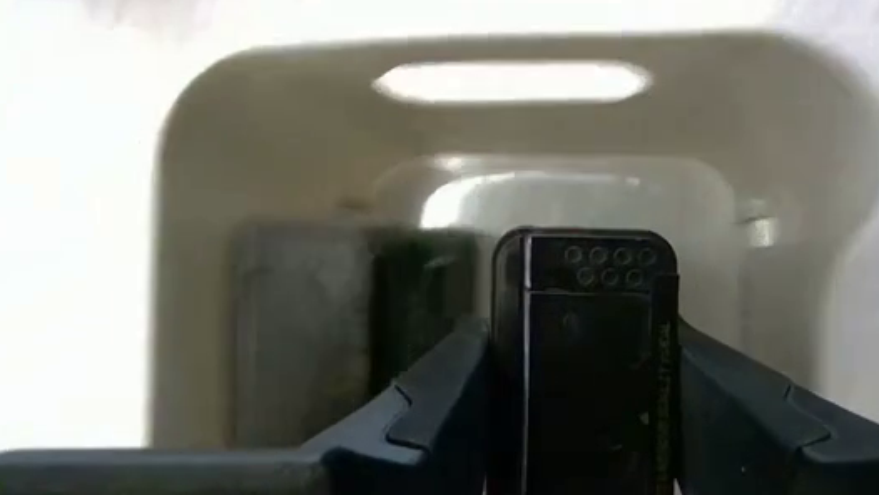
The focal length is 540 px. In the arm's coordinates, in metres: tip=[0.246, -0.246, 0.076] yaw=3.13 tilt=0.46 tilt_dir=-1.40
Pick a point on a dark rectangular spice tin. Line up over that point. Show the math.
Dark rectangular spice tin: pixel (584, 382)
Spot straight below the gripper: (569, 343)
Error right in the picture ≈ 0.002 m
Error up in the picture ≈ -0.004 m
Picture right, in the arm's axes = (cos(yaw), sin(yaw)) = (cos(3.13), sin(3.13)) = (-1.000, 0.012)
Picture up, in the arm's axes = (-sin(yaw), cos(yaw)) = (-0.012, -1.000)
Move = error right × picture right + error up × picture up = 0.002 × (-1.000, 0.012) + (-0.004) × (-0.012, -1.000) = (-0.002, 0.004) m
Goal = tip + move = (0.246, -0.246) + (-0.002, 0.004) = (0.244, -0.242) m
Distance to move = √((-0.002)² + 0.004²) = 0.004 m
Lined up before the move (within 0.02 m)? 0.004 < 0.02, so yes
